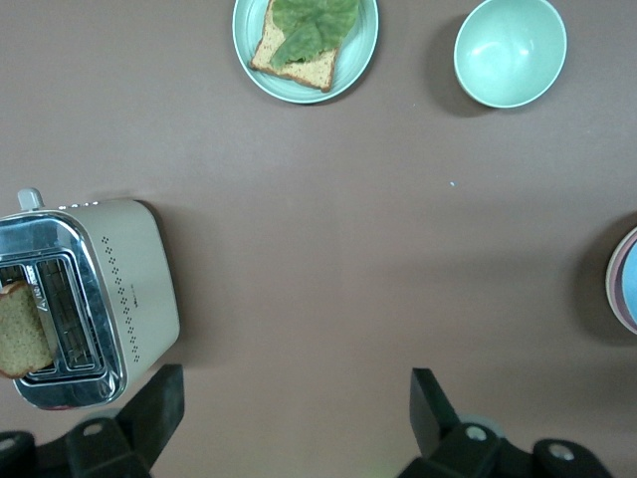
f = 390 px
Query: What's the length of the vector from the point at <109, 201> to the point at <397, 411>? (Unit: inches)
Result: 21.8
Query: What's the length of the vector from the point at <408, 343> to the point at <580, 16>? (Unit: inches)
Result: 20.3
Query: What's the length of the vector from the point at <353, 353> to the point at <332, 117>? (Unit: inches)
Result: 14.5
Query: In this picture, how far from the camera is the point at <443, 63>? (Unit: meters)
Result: 0.534
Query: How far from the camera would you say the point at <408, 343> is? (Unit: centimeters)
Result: 61.2
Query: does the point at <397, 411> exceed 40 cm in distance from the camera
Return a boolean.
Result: true
